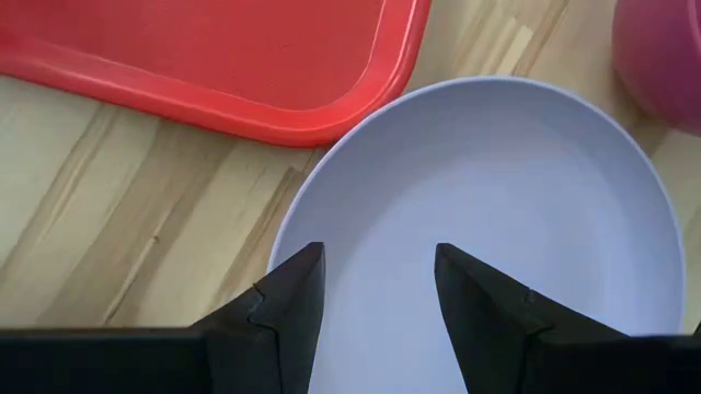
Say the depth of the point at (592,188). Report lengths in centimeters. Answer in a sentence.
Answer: The camera's distance to the point at (592,188) comes out to 24.2 centimetres.
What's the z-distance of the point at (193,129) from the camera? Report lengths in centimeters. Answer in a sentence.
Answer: In camera coordinates, the point at (193,129) has a depth of 19.5 centimetres.
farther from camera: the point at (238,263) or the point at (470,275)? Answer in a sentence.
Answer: Out of the point at (238,263) and the point at (470,275), the one further from the camera is the point at (238,263).
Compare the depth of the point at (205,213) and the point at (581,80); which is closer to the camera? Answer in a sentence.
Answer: Of the two, the point at (205,213) and the point at (581,80), the one nearest the camera is the point at (205,213).
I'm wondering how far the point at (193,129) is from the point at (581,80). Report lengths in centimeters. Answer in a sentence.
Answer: A string stretched from the point at (581,80) to the point at (193,129) would measure 25.4 centimetres.
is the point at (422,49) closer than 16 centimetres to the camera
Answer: No
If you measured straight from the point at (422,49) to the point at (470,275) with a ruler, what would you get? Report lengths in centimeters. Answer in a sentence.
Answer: In the real scene, the point at (422,49) and the point at (470,275) are separated by 17.7 centimetres, point to point.
